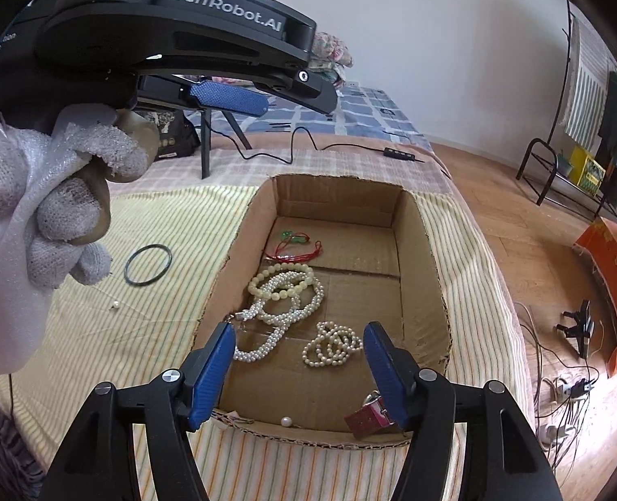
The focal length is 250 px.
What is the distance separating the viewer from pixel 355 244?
0.939 feet

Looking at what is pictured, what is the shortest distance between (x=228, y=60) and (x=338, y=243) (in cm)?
23.6

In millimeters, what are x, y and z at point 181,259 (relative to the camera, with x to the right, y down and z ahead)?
(-153, 10, 276)

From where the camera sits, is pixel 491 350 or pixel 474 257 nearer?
pixel 491 350

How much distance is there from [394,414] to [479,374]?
0.196 metres

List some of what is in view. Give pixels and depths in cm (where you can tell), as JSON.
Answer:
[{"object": "single pearl", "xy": [116, 304], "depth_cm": 22.2}, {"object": "smaller pearl coil", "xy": [332, 345], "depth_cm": 20.2}, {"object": "red cord", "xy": [296, 258]}, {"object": "striped cloth", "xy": [81, 337]}, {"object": "open cardboard box", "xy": [422, 251], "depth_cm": 21.9}, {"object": "loose pearl", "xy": [286, 421], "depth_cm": 15.7}]

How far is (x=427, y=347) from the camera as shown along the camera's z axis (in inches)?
6.79

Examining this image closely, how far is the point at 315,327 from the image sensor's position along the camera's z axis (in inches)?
8.54

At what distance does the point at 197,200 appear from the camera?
0.358m

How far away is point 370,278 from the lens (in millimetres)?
256

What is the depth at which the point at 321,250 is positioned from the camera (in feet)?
0.919

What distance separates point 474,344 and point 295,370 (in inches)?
7.23

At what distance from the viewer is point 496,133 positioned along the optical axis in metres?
1.286

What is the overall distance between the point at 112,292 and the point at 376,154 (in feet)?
1.724

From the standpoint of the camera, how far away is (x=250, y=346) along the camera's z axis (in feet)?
0.659

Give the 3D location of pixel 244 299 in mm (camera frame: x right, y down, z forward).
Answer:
(-60, 46, 228)

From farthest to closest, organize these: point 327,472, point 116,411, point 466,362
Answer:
point 466,362 > point 327,472 > point 116,411

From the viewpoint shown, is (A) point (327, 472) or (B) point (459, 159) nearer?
(A) point (327, 472)
